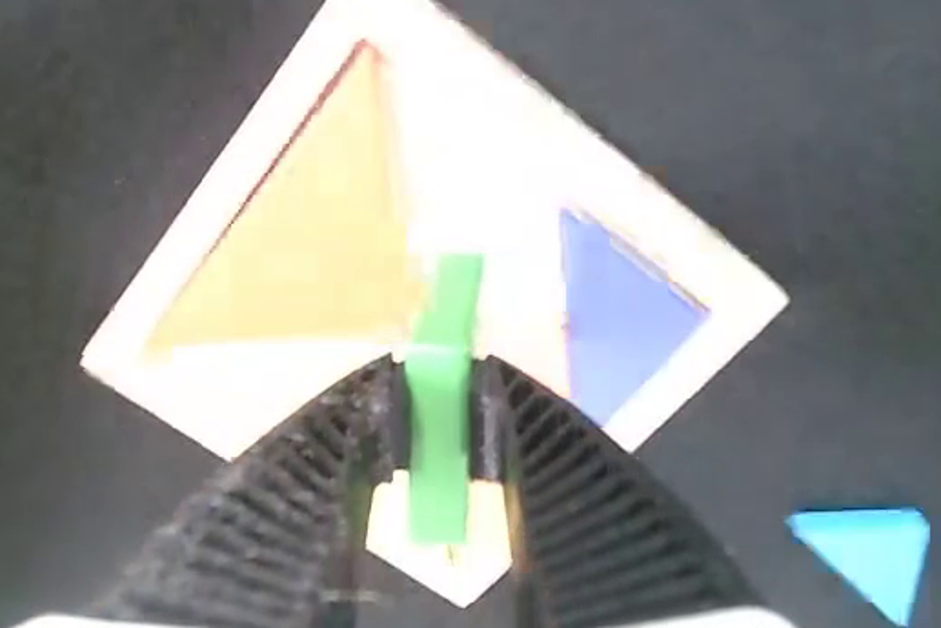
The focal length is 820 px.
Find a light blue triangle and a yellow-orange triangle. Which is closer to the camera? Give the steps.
Light blue triangle: at (867, 552), depth ≈ 22.5 cm
Yellow-orange triangle: at (301, 237), depth ≈ 19.5 cm
Depths: 19.5 < 22.5
Closer to the camera: yellow-orange triangle
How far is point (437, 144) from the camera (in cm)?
18.8
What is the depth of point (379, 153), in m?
0.19
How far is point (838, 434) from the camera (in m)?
0.22
